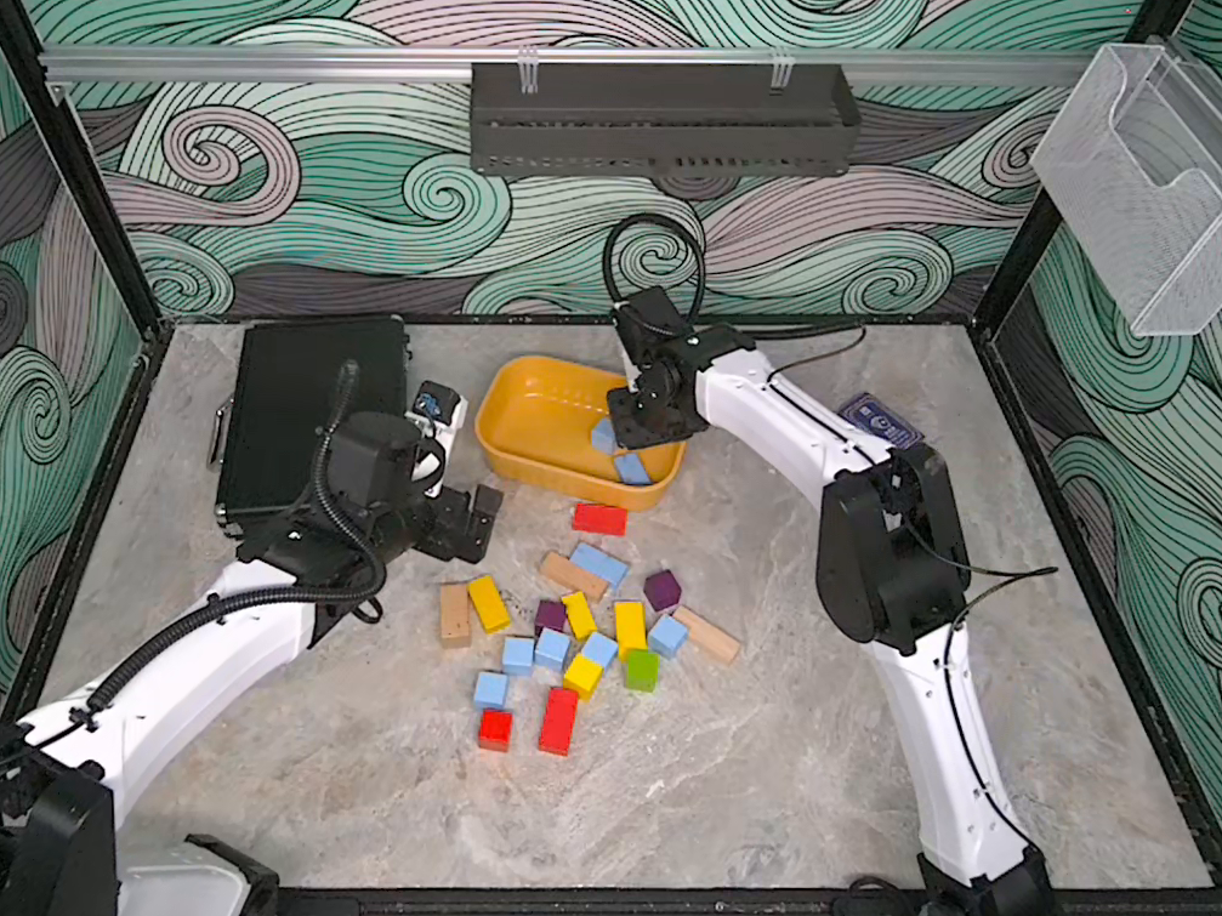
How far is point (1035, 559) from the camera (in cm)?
99.9
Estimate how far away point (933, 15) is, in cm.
94.9
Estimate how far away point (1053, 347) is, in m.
1.142
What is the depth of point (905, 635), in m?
0.626
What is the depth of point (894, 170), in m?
1.101
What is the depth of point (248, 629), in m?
0.540
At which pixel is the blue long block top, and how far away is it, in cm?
(600, 562), 98.3 cm
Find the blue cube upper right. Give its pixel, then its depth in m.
(669, 635), 0.916 m
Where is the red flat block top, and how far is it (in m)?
(589, 519), 1.027 m
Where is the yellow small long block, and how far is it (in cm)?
(580, 618), 94.4 cm
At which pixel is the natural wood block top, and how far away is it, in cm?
(558, 567), 98.2 cm
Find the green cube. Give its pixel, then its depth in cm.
(641, 671), 91.6 cm
